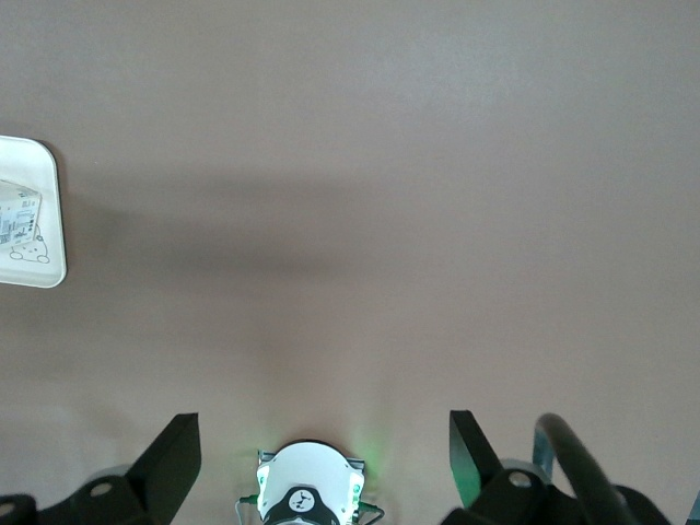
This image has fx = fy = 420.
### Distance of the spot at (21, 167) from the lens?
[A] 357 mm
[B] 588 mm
B

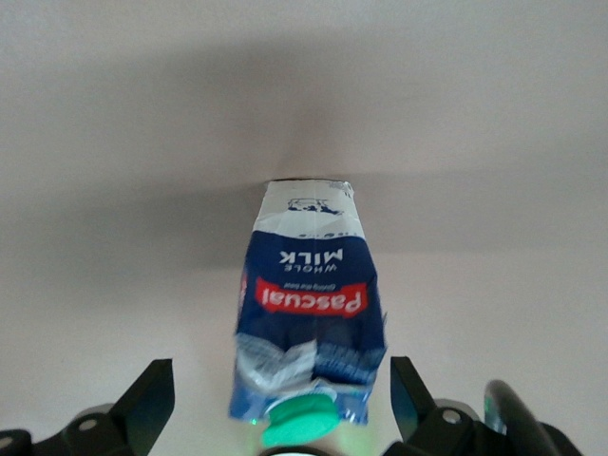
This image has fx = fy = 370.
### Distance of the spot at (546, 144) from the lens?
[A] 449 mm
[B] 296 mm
B

